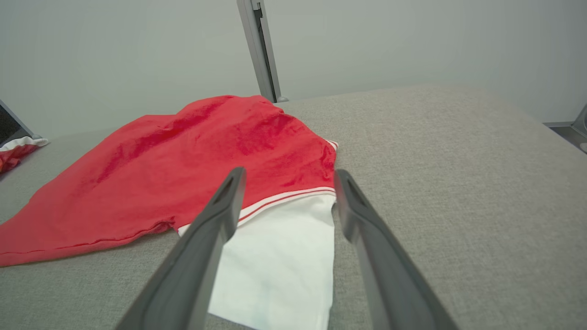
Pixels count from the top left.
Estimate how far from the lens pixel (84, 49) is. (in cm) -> around 64.3 cm
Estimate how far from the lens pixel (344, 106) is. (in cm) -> around 37.6 cm
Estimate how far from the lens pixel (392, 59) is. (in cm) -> around 61.9 cm
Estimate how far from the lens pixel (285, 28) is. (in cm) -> around 59.0 cm
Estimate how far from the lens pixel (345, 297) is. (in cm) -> around 16.2 cm
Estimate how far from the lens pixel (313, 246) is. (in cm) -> around 19.0 cm
